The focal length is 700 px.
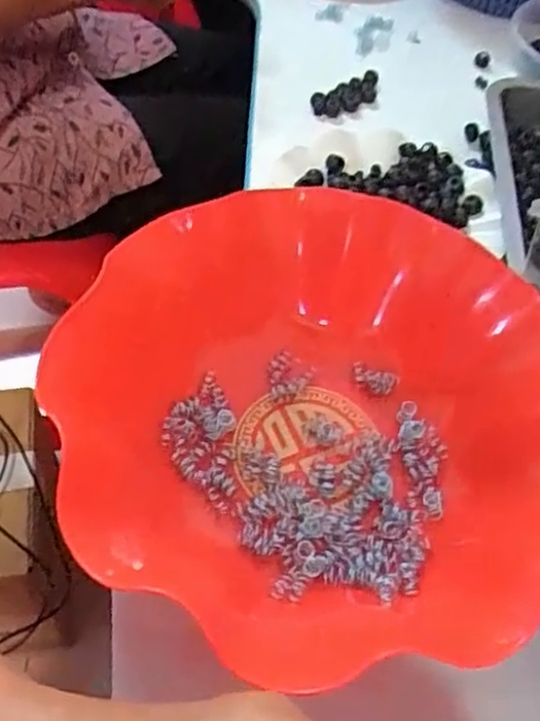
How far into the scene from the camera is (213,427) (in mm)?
341

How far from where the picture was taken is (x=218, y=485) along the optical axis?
327 mm

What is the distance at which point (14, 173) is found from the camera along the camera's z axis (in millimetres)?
659

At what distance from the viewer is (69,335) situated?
0.297 metres

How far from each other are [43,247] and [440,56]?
1.611 ft

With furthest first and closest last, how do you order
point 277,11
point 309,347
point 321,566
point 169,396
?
point 277,11 → point 309,347 → point 169,396 → point 321,566

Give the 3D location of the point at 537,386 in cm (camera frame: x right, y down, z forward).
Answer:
(12.4, 1.2, 32.6)

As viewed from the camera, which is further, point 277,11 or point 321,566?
point 277,11

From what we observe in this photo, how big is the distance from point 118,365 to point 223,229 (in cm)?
8.6

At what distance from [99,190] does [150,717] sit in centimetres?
57.8

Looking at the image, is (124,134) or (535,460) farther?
(124,134)

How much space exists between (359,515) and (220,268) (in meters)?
0.137

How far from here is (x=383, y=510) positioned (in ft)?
1.064

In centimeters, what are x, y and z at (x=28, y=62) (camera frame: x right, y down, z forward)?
(-23.6, -29.1, 68.1)

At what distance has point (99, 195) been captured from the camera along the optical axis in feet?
2.282

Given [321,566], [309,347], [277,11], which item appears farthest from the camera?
[277,11]

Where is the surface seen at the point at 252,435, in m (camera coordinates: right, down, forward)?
(-0.009, 0.037, 0.348)

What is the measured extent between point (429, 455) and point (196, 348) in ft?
0.411

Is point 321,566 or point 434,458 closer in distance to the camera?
point 321,566

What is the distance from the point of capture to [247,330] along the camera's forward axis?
365 mm

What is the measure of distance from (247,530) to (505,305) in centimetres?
16.2

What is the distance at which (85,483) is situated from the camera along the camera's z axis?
0.276 m

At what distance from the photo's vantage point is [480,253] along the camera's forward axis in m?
0.347
